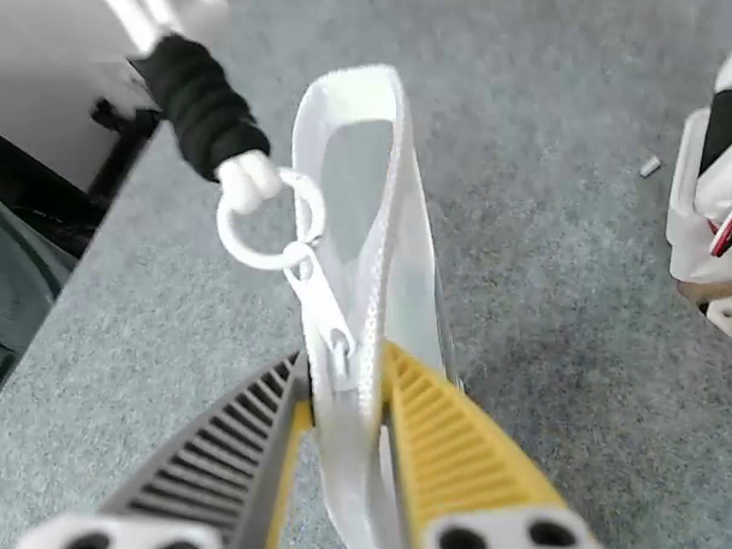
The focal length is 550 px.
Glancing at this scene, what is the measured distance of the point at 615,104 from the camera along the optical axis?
1.226 feet

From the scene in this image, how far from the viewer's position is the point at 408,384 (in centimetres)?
12.1

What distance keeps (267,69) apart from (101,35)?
3.182 feet

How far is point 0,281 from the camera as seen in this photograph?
764mm

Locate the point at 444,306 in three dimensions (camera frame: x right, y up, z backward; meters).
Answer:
(0.052, -0.021, -0.362)

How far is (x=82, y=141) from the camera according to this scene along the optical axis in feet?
5.10

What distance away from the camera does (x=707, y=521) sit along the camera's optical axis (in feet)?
0.84

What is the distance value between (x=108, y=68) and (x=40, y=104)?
0.708ft

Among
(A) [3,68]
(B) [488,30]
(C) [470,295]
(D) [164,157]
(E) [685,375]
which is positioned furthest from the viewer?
(A) [3,68]

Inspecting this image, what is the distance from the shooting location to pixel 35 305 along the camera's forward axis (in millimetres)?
809

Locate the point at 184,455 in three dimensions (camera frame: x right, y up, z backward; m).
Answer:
(-0.030, -0.030, -0.091)

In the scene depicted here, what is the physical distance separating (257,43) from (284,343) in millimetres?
373

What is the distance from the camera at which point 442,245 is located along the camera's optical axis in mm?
385

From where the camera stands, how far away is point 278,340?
41.2 cm

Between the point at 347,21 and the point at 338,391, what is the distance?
515 millimetres

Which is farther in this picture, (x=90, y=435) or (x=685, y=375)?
(x=90, y=435)

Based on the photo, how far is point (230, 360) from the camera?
1.396 ft

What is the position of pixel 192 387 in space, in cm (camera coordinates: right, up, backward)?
(-13.7, -8.9, -43.1)

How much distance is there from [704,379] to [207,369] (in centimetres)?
33.3

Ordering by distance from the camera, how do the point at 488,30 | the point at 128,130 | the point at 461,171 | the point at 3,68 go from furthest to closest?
the point at 128,130 → the point at 3,68 → the point at 488,30 → the point at 461,171

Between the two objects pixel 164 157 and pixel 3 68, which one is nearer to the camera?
pixel 164 157

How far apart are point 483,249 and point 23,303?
72.6cm

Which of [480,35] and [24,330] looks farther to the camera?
[24,330]
